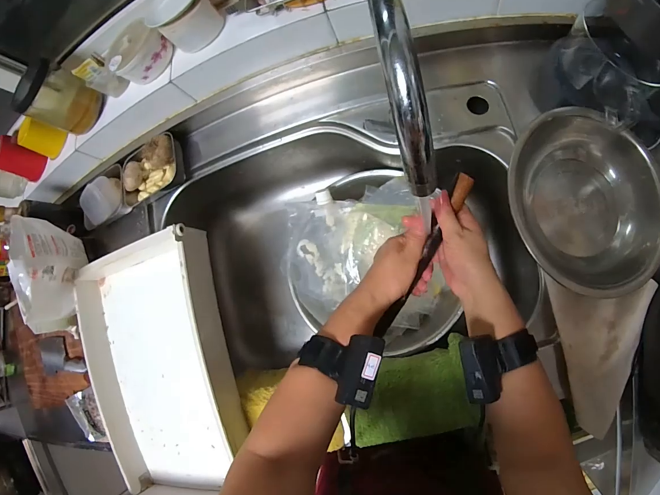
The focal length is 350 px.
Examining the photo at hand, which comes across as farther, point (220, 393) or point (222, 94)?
point (222, 94)

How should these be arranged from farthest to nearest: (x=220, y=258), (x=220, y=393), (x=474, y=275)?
(x=220, y=258) → (x=220, y=393) → (x=474, y=275)

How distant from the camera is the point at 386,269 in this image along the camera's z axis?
1.313 ft

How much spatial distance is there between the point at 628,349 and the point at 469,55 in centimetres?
59.0

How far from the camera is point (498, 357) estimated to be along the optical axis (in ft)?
1.04

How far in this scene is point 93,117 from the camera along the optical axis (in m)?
0.50

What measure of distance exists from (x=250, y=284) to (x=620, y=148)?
2.412 ft

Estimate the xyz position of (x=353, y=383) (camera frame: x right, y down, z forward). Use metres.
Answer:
(0.020, 0.123, 0.305)

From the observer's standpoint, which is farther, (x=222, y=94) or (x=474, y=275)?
(x=222, y=94)

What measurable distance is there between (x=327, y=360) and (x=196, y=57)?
1.520 ft

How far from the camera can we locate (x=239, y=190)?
714 millimetres

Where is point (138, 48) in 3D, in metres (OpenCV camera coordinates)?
(-0.286, -0.291, 0.397)

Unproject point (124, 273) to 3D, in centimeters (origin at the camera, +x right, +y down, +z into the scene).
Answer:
(-38.9, 3.6, 58.3)

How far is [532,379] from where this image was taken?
0.979ft

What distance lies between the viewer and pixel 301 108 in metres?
0.56

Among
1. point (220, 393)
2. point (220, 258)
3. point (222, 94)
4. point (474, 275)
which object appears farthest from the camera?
point (220, 258)

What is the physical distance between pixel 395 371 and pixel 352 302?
0.15 m

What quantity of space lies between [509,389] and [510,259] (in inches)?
12.34

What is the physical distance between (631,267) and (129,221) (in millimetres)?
842

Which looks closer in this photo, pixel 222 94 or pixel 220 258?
pixel 222 94

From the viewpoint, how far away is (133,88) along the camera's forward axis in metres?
0.49

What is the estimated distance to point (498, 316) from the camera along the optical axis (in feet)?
1.09

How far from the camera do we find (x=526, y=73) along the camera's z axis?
1.715 feet
